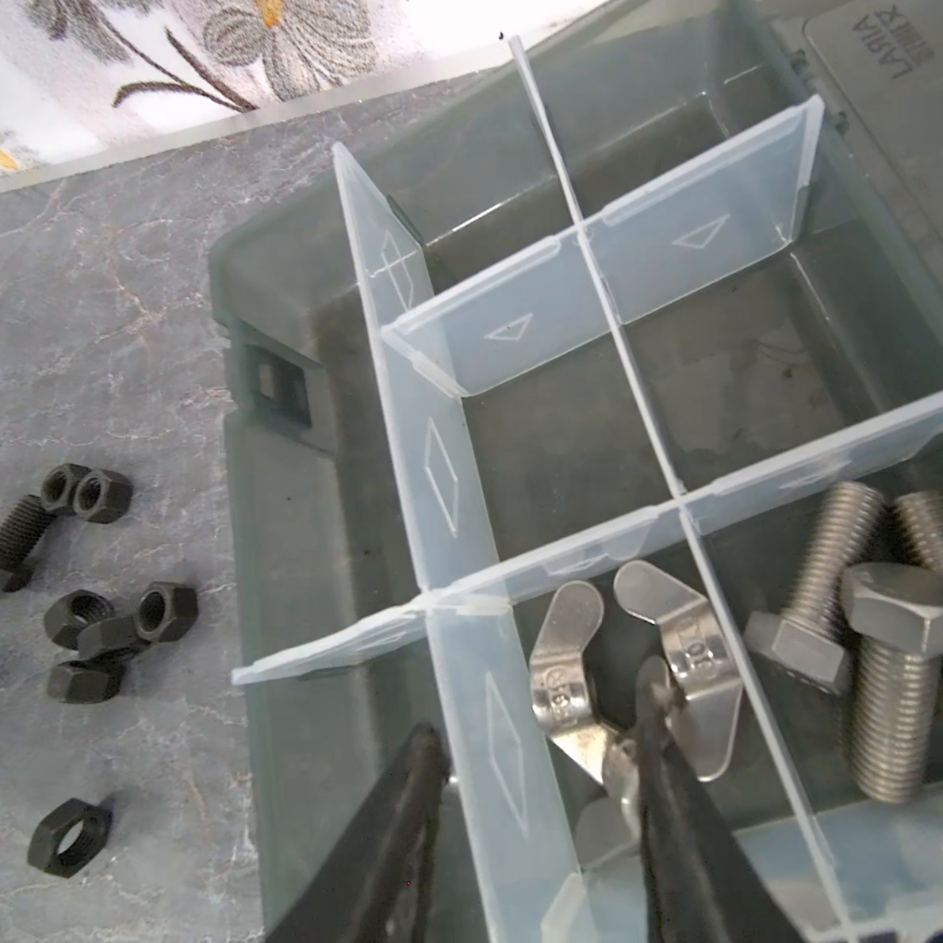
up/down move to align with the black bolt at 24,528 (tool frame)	down: 5.9 centimeters
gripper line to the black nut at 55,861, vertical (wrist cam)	down: 12.5 centimeters
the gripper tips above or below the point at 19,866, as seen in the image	above
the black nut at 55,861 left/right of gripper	left
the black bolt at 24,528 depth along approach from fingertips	15.1 centimeters
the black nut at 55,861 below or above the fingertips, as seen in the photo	below
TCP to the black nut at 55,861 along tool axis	5.1 centimeters
